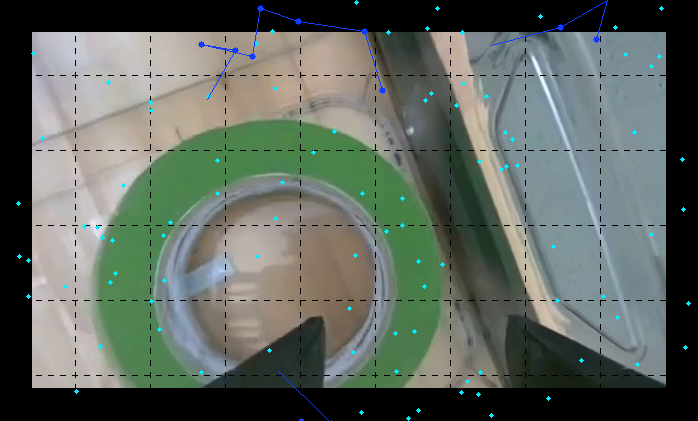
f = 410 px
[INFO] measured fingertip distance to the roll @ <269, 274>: 9.1 cm
